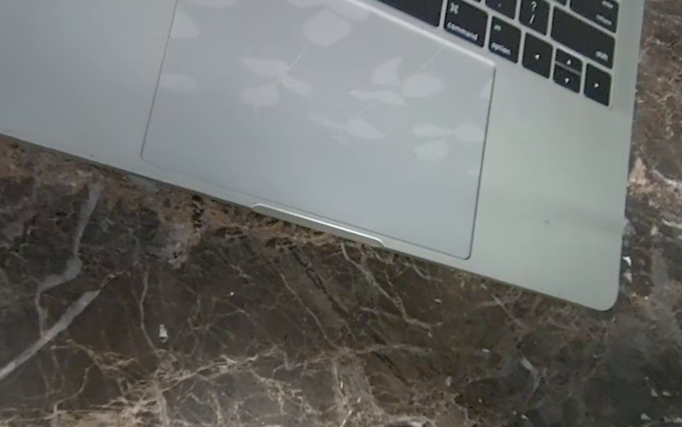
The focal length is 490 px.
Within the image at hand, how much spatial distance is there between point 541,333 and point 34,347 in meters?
0.209

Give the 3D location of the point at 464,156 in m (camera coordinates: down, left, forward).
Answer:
(-0.022, -0.052, 0.221)

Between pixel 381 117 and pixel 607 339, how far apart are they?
15.3 cm

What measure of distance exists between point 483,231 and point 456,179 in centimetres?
2.4

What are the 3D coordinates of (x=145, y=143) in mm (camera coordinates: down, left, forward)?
(-22, 68, 169)

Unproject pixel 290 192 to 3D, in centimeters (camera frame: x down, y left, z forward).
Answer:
(-0.7, 2.0, 18.7)

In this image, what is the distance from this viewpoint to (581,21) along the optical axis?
0.260 meters

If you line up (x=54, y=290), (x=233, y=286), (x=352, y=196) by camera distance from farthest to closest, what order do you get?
(x=352, y=196)
(x=233, y=286)
(x=54, y=290)

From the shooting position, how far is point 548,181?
23.7 cm

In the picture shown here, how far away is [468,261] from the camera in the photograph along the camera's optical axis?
0.700 ft

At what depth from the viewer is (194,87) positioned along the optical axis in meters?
0.180

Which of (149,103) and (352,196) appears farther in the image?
(352,196)

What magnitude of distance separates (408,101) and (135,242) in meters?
0.121

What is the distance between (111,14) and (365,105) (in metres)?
0.097

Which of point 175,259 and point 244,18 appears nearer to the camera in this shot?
point 175,259

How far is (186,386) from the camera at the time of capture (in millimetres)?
165

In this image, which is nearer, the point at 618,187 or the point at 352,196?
the point at 352,196

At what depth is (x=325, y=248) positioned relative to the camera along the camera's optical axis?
0.639 feet

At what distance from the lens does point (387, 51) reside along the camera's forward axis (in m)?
0.214

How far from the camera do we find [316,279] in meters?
0.191

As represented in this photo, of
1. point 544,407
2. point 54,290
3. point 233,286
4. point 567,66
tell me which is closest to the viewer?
point 54,290

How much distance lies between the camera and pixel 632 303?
10.16 inches
